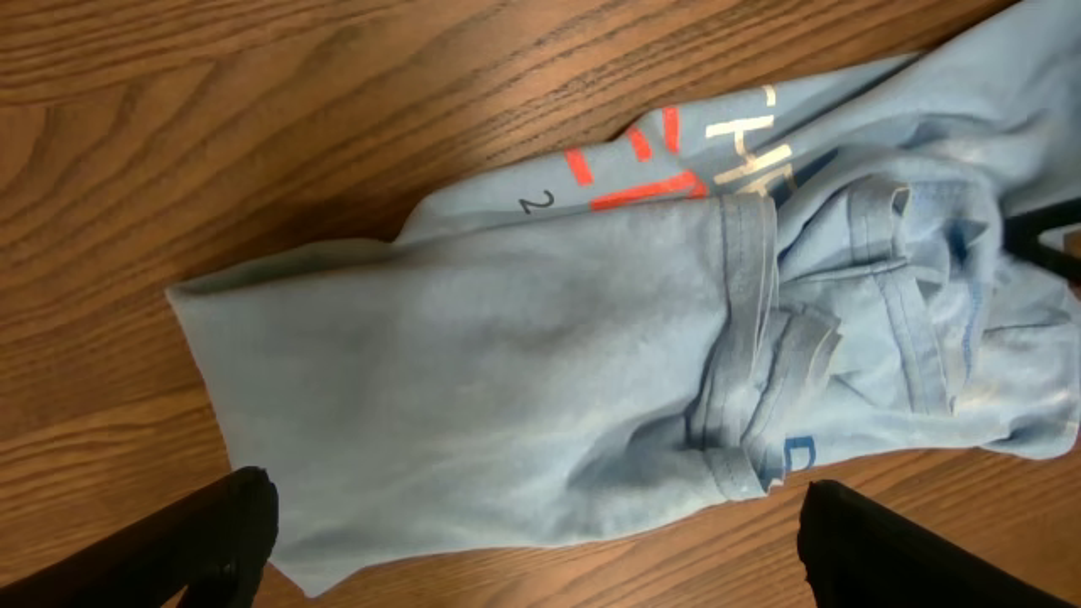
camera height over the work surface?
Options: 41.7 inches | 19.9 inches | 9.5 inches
9.5 inches
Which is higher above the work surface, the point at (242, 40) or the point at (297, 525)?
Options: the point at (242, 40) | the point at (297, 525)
the point at (297, 525)
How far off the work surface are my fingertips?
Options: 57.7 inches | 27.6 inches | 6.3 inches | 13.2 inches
6.3 inches
